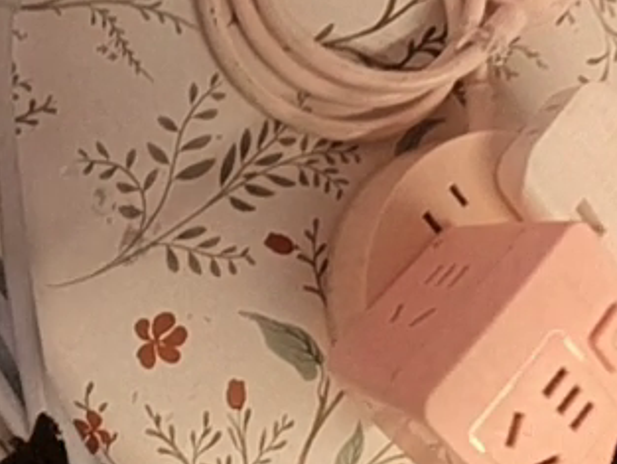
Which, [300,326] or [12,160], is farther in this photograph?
[300,326]

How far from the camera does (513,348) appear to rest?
0.450 ft

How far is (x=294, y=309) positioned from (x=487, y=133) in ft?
0.272

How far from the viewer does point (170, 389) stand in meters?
0.199

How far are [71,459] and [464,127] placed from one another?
171 mm

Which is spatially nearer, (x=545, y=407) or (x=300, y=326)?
(x=545, y=407)

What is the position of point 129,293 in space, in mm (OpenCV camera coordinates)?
(-53, 19, 196)

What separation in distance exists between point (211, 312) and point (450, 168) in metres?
0.085

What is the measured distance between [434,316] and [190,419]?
0.289 feet

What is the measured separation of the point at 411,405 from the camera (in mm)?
135

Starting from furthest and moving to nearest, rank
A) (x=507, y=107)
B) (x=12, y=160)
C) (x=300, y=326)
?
(x=507, y=107), (x=300, y=326), (x=12, y=160)

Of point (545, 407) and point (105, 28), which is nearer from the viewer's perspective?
point (545, 407)

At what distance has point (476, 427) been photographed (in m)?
0.134

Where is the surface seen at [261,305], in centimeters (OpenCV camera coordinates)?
(-1.5, 2.3, 21.0)

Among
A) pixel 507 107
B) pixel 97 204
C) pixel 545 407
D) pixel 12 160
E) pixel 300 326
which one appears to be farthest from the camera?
pixel 507 107

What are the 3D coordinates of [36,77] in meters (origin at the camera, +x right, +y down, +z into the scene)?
(-0.082, -0.044, 0.187)

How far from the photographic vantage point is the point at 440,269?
0.177m

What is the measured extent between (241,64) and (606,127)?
0.121 metres

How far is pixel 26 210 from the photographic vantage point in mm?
186

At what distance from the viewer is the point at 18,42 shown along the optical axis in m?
0.185

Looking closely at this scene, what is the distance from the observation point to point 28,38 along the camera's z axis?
0.186 m

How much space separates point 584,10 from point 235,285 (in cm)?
18.9

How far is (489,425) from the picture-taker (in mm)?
135
